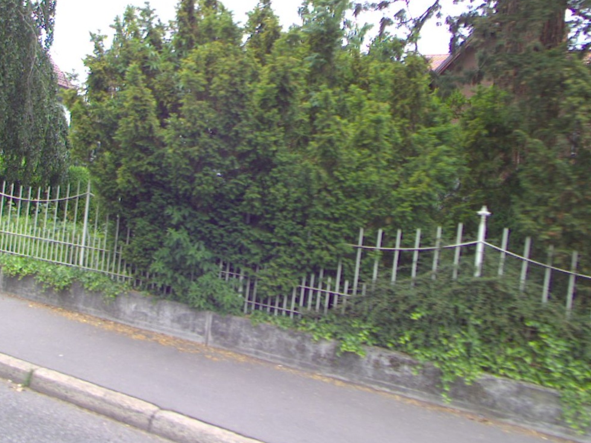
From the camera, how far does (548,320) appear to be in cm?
523

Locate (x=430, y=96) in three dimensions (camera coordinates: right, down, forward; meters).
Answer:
(1.67, -1.53, 7.99)

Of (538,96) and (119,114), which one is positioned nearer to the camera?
(538,96)

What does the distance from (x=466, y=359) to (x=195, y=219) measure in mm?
2887

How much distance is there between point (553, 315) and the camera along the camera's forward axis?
5.23 meters

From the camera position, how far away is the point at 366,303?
19.0 ft

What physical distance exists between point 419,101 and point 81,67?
405 centimetres

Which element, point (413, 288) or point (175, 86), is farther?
point (175, 86)

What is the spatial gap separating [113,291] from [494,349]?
13.0 ft

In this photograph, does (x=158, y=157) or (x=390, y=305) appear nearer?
(x=390, y=305)

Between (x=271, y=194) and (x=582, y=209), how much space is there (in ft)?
8.57

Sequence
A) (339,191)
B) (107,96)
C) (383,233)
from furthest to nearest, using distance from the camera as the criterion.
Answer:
(107,96) > (383,233) > (339,191)

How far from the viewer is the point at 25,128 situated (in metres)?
13.6

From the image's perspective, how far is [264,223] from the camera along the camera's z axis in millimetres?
6081

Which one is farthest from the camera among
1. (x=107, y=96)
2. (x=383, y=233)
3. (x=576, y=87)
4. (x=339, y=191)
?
(x=107, y=96)

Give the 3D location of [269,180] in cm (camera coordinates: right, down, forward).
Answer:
(-27, -39, 581)

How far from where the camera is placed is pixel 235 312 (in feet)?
20.4

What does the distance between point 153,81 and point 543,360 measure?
4509 millimetres

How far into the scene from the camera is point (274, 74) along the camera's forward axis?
5.57 meters

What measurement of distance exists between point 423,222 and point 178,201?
8.33 ft

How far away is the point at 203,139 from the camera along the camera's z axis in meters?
5.60

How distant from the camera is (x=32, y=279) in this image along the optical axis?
7158 millimetres

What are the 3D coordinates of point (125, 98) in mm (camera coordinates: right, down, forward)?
(-1922, -1340, 6507)
